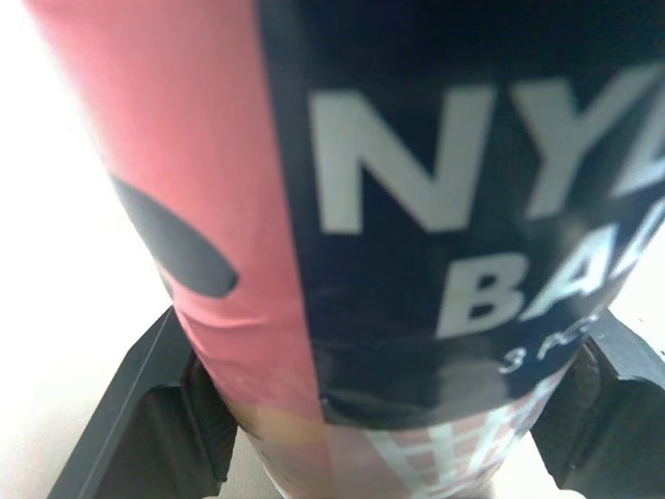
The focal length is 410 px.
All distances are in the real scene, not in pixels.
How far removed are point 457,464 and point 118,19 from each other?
70mm

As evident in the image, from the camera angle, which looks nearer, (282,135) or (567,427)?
(282,135)

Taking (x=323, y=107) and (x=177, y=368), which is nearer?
(x=323, y=107)

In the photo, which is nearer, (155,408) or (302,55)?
(302,55)

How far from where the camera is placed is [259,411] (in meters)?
0.059

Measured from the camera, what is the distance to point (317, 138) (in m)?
0.042

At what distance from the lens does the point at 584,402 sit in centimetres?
6.2

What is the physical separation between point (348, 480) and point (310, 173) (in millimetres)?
47

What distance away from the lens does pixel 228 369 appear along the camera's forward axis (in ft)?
0.186

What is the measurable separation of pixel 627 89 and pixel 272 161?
3.7cm

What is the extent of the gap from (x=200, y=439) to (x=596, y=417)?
6.1cm

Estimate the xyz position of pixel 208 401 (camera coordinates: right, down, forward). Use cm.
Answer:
(-2.0, 2.4, 6.4)

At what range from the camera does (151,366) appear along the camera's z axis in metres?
0.061

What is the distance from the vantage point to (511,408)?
0.187 feet

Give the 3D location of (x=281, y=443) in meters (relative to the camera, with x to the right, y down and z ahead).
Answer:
(-0.008, 0.030, 0.061)

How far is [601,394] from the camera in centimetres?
5.9

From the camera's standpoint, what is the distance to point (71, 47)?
1.64 inches

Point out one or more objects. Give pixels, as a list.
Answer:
- tube (416,208)
